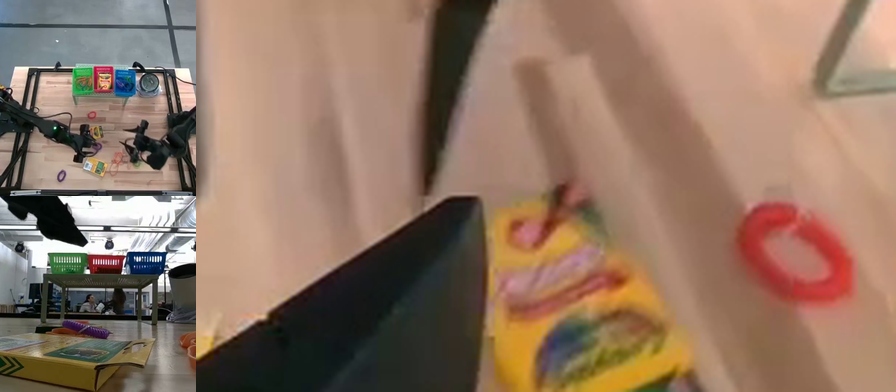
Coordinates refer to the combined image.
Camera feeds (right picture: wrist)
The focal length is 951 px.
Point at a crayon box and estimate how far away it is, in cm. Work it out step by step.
Position in the image: (574, 317)
Endpoints: (496, 367), (648, 279)
Span in the image = √((648 - 496)² + (367 - 279)²) = 176 px
Actual span ≈ 7.3 cm
Distance from the camera = focal length · actual span / span in the image = 951 · 7.3 / 176 = 39.4 cm
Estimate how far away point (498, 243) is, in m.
0.40
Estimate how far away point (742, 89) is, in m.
0.51
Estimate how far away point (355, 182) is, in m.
0.42
